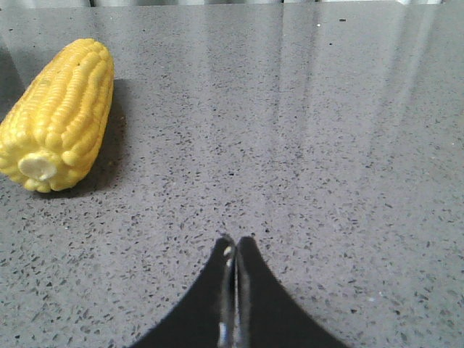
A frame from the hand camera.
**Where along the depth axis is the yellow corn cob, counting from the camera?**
0.178m from the camera.

